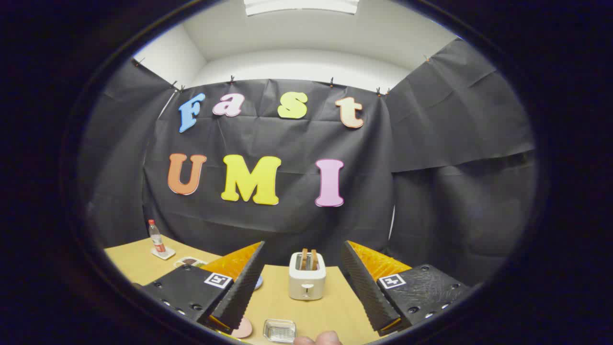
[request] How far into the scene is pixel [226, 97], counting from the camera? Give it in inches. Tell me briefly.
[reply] Looks like 33.3 inches.
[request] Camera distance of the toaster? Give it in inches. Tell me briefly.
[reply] Roughly 14.1 inches from the viewpoint.
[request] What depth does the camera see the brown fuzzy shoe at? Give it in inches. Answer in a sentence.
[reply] I'd need a view that shows the brown fuzzy shoe, and this one doesn't.
